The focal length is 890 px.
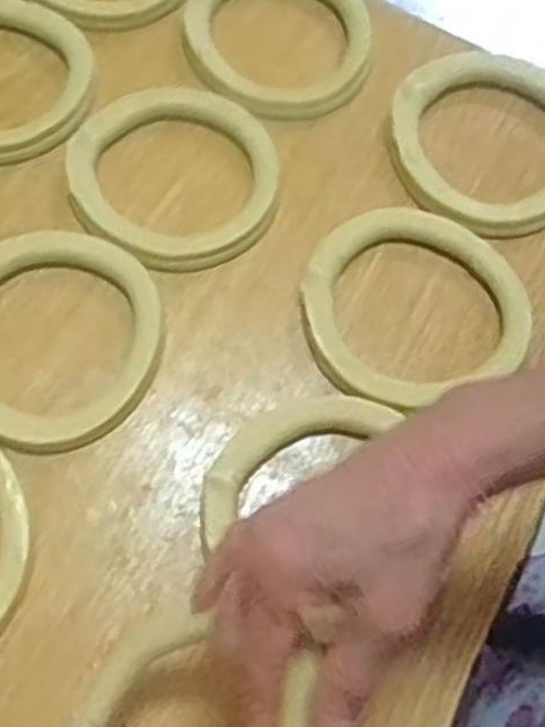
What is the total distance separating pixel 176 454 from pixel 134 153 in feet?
0.715

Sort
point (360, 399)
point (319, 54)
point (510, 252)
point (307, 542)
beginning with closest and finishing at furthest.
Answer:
point (307, 542)
point (360, 399)
point (510, 252)
point (319, 54)

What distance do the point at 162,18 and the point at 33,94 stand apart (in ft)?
0.384

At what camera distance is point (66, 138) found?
0.613 meters

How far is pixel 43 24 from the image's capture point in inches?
25.86

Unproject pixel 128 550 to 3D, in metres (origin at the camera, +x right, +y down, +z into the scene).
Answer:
(-0.083, 0.107, 0.525)

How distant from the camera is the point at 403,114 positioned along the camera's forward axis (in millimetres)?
628

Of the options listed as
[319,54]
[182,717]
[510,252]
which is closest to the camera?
[182,717]

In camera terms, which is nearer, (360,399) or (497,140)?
(360,399)

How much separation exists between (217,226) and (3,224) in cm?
14.3

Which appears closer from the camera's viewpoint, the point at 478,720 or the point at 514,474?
the point at 514,474

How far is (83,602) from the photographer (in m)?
0.512

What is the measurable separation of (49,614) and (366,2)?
492mm

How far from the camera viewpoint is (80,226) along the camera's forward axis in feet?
1.931

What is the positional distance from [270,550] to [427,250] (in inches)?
12.30

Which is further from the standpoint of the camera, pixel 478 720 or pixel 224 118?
pixel 224 118

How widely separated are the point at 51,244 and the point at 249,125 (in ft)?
0.550

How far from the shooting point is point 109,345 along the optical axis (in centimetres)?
56.3

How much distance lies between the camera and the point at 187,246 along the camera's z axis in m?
0.596

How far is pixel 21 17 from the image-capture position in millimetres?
656

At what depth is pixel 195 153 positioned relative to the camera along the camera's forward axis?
62.3cm

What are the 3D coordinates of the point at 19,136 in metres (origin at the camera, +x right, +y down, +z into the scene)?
(-0.179, -0.161, 0.617)

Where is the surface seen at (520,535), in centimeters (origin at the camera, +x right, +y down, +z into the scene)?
(14.5, 10.0, 53.4)
